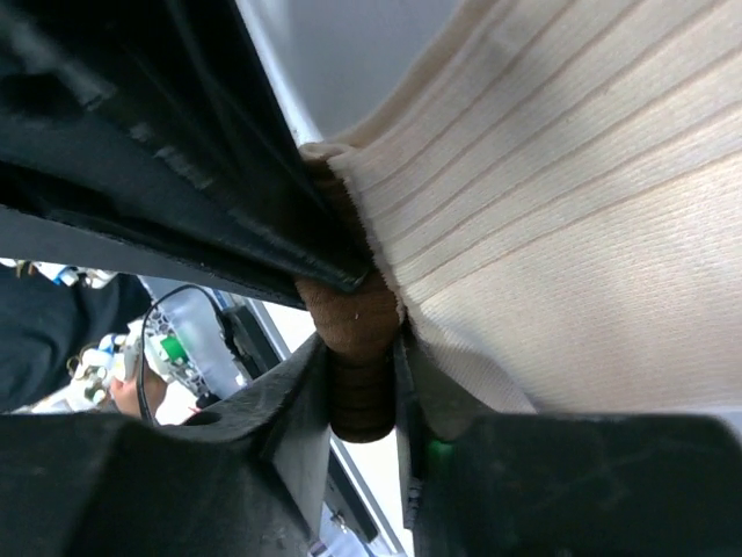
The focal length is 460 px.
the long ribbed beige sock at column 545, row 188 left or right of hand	right
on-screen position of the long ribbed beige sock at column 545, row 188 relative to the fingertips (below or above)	above
